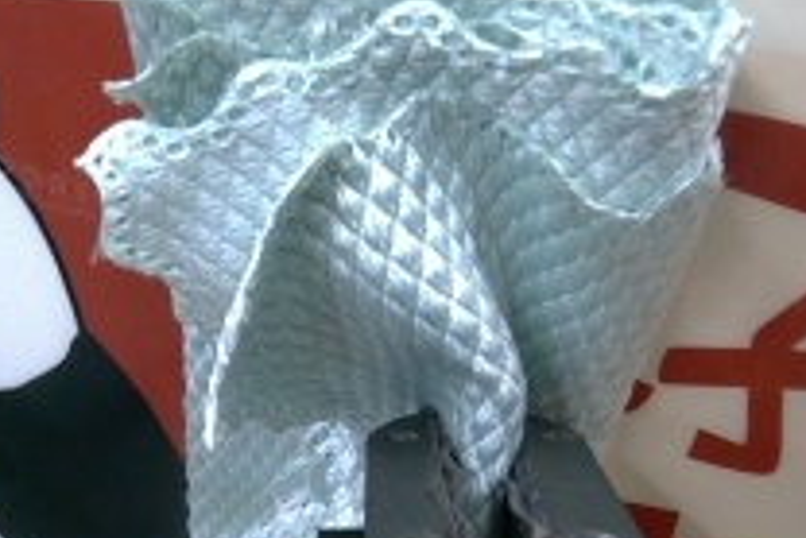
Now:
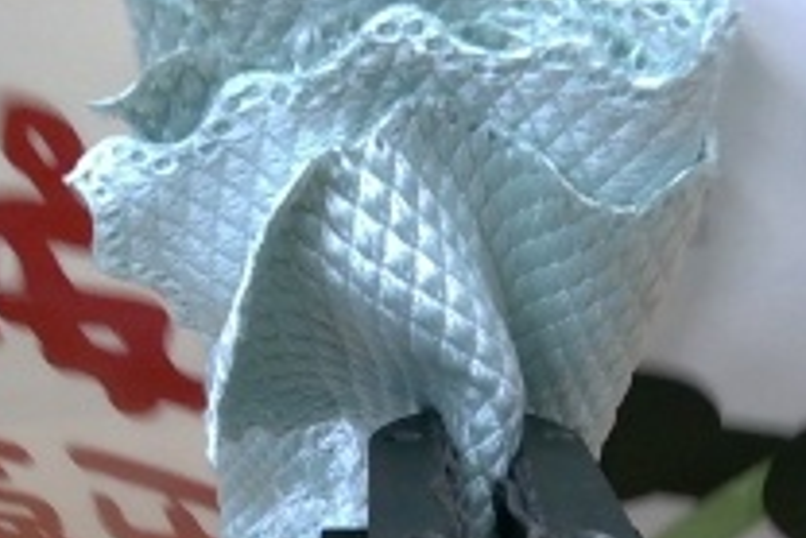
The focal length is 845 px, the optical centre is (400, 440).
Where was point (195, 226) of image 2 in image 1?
moved
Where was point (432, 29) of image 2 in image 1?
moved
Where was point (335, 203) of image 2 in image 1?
moved
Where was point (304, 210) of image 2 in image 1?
moved
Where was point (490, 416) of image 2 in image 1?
moved
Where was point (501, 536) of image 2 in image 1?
on the gripper
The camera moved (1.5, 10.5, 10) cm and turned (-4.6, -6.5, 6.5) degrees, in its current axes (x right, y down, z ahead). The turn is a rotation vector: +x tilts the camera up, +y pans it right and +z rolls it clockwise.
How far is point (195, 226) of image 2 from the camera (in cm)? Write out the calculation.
Same point in image 1: it moved, so can't triangulate
Estimated depth ≈ 8.9 cm
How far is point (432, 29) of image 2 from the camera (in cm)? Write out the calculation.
Same point in image 1: it moved, so can't triangulate
Estimated depth ≈ 7.5 cm
